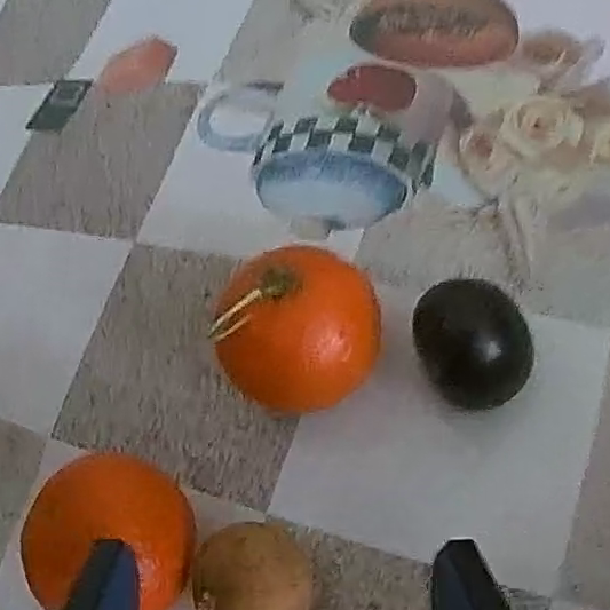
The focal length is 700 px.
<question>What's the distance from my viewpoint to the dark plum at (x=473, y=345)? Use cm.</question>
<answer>13.7 cm</answer>
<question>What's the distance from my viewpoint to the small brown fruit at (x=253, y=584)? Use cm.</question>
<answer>13.3 cm</answer>
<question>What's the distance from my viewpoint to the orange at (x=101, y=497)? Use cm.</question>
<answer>14.0 cm</answer>
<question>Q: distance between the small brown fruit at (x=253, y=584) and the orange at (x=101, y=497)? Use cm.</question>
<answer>3.6 cm</answer>
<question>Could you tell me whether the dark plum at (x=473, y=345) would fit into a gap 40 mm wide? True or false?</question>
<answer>true</answer>
